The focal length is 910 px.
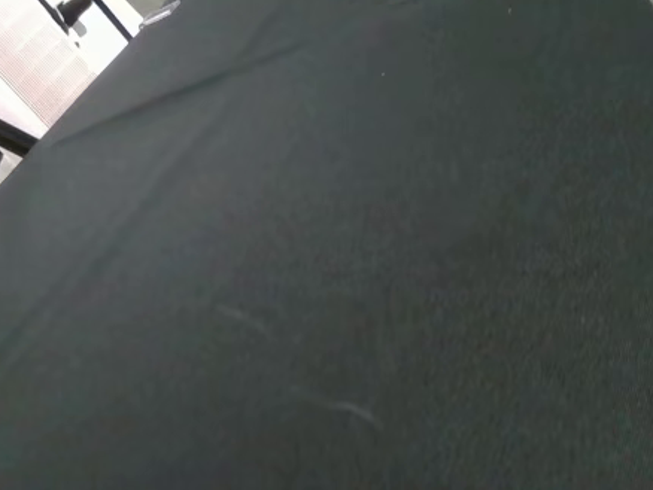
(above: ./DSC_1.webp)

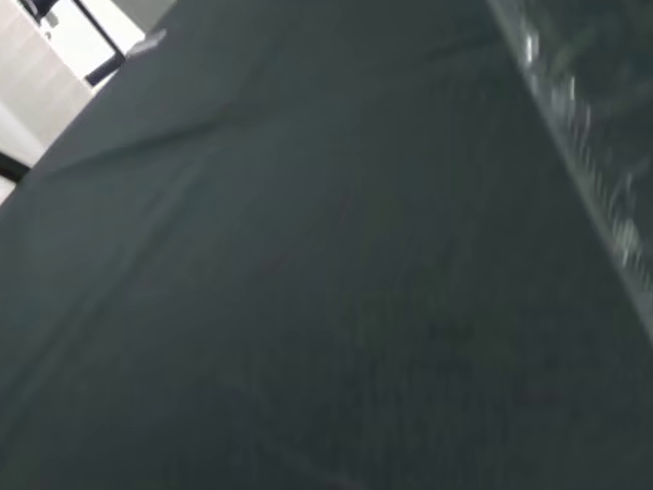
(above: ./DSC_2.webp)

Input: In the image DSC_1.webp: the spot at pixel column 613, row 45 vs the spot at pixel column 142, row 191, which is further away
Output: spot at pixel column 142, row 191
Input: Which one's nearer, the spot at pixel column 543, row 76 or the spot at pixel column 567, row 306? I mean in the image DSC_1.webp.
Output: spot at pixel column 567, row 306
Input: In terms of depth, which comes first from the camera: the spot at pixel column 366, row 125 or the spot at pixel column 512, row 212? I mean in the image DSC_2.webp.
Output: spot at pixel column 512, row 212
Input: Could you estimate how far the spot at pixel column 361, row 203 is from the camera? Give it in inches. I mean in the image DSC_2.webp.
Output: 16.8
